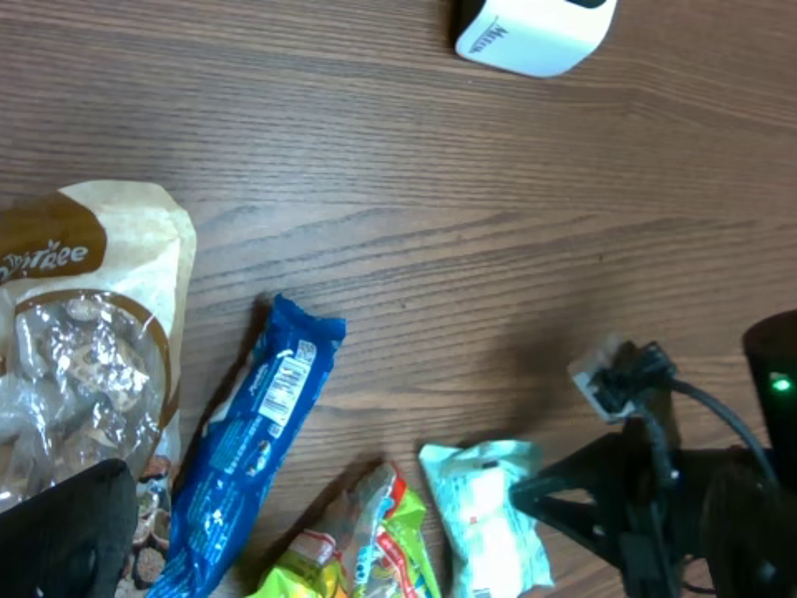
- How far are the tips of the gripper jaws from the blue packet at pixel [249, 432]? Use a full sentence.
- Measured at the fingertips, my distance to the blue packet at pixel [249, 432] is 0.220 meters.
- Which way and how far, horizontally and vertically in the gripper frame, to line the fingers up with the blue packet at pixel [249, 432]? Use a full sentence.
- To center the blue packet at pixel [249, 432] on the tool axis, the gripper moves 0.088 meters left and 0.121 meters down.
